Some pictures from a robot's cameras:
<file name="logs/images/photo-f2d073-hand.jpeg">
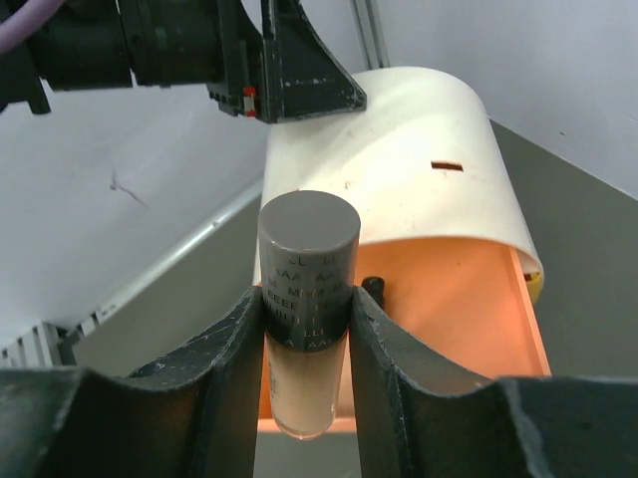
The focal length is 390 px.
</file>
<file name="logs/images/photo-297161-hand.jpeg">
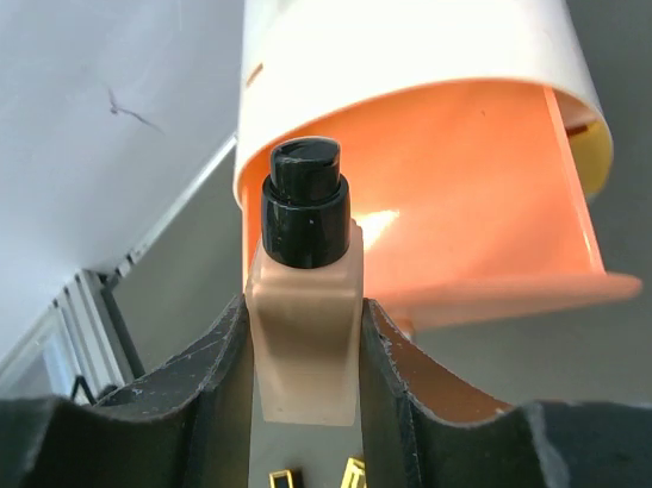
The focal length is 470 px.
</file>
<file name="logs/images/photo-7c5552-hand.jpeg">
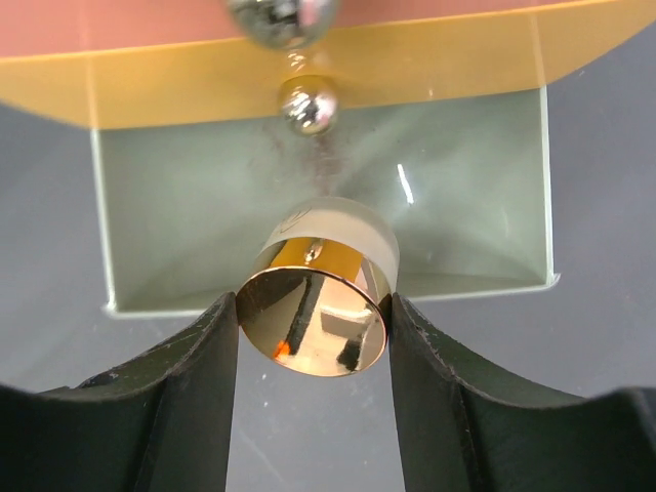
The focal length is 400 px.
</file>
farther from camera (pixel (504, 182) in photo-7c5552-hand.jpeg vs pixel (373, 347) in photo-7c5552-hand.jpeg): Pixel (504, 182) in photo-7c5552-hand.jpeg
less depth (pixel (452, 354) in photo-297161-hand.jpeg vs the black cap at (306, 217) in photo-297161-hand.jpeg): The black cap at (306, 217) in photo-297161-hand.jpeg
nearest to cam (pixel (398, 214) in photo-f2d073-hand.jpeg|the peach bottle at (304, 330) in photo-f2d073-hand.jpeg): The peach bottle at (304, 330) in photo-f2d073-hand.jpeg
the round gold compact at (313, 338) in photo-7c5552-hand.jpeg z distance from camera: 142mm
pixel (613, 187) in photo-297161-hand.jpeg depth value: 380mm
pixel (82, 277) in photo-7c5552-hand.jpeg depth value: 288mm
